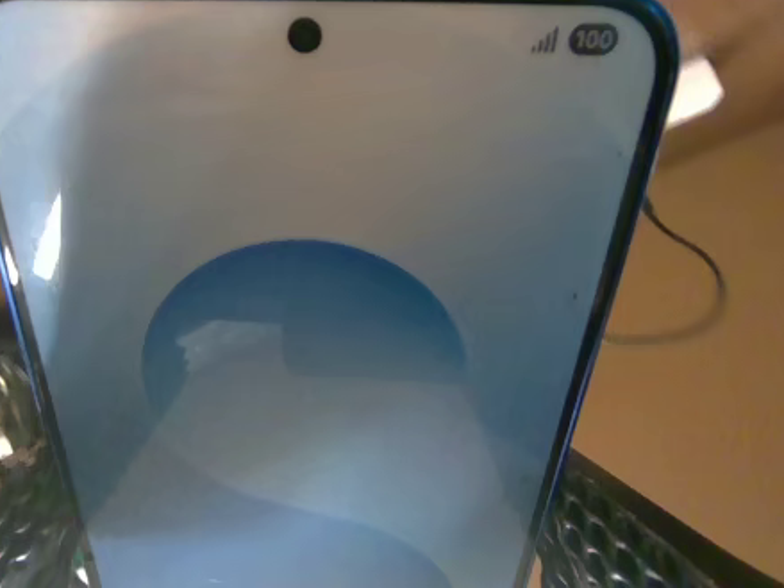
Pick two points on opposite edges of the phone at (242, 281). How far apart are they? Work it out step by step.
Real size ≈ 7.3 cm
Opposite edges: (5, 280), (614, 285)
Size in pixels = √((614 - 5)² + (285 - 280)²) = 609 px
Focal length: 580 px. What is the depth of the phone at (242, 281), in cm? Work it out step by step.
Depth = focal length · real size / size in pixels = 580 · 7.3 / 609 = 7.0 cm
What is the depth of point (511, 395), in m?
0.08
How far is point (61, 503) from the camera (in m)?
0.09
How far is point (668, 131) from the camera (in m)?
0.59
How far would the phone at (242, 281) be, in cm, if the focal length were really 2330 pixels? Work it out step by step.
Depth = focal length · real size / size in pixels = 2330 · 7.3 / 609 = 27.9 cm
